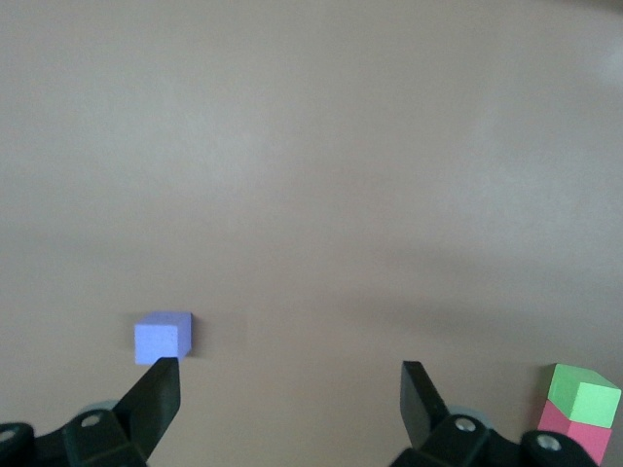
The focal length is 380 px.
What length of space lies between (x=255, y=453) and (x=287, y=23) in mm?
670

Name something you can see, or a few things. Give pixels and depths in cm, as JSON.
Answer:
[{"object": "purple block", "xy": [163, 339], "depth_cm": 53.5}]

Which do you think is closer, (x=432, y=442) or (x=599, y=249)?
(x=432, y=442)

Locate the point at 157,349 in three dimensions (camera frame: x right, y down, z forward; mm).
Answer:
(-225, 160, 537)

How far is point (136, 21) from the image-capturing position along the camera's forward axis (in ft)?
1.769

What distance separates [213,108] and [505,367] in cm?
60.1

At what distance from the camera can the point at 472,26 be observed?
1.753 ft

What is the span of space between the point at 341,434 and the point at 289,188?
405 mm

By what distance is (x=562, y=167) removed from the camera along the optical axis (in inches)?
21.89

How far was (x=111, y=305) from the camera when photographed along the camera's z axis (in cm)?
59.0

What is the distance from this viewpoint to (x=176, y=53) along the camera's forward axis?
0.544 metres

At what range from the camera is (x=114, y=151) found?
561 mm

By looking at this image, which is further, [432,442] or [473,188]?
[473,188]

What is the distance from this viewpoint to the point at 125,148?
22.07 inches

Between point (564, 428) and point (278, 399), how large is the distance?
0.428 meters

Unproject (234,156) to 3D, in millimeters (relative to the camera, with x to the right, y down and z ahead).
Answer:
(-119, -121, 560)

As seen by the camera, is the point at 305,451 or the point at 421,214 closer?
the point at 421,214

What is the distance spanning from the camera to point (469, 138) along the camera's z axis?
0.553m
